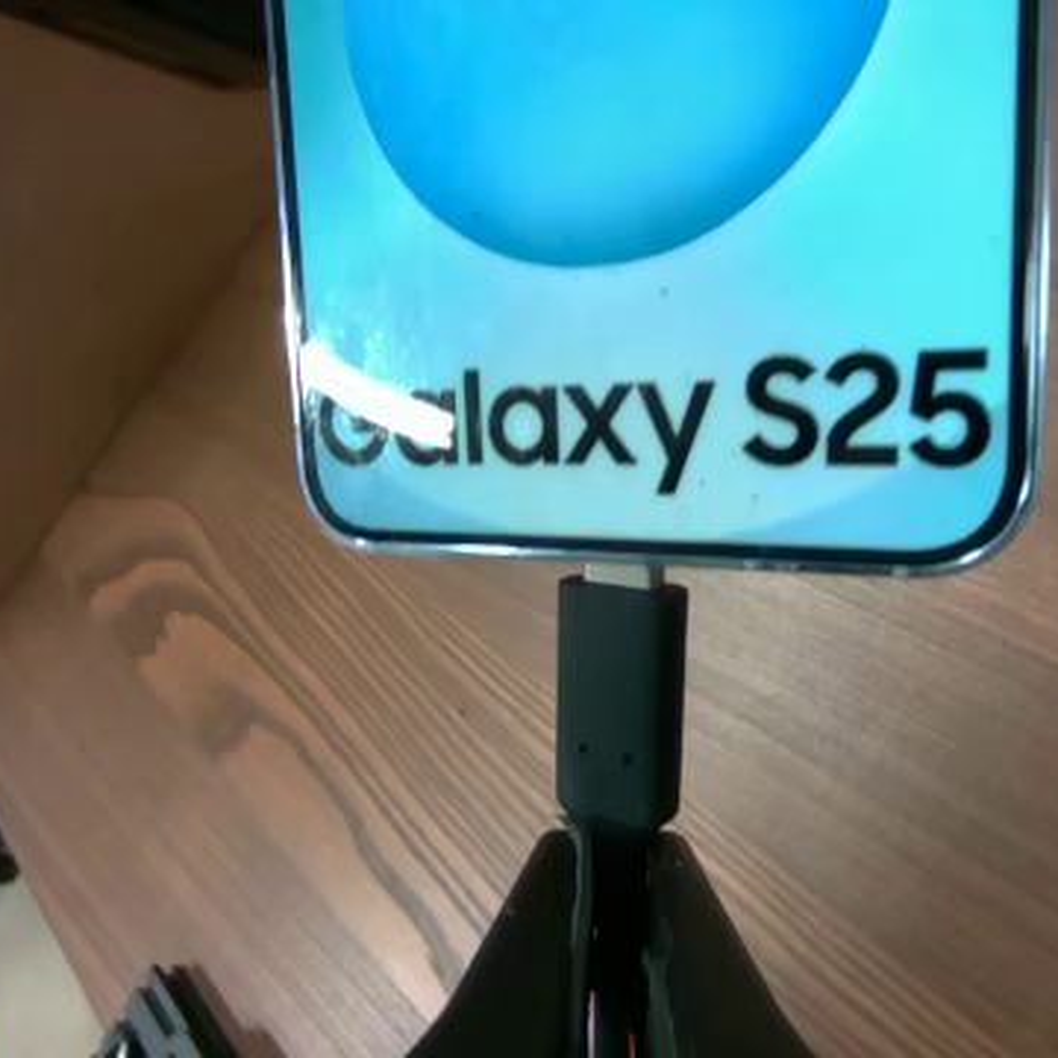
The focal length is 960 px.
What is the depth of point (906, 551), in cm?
7.3
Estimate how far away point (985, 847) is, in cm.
33.7
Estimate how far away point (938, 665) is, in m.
0.37
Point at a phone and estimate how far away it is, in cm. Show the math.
Location: (668, 216)
Edges: (286, 286), (1044, 286)
Span in pixels = 1044 - 286 = 758 px
True span ≈ 6.4 cm
Distance from the camera = focal length × true span / span in pixels = 960 × 6.4 / 758 = 8.1 cm
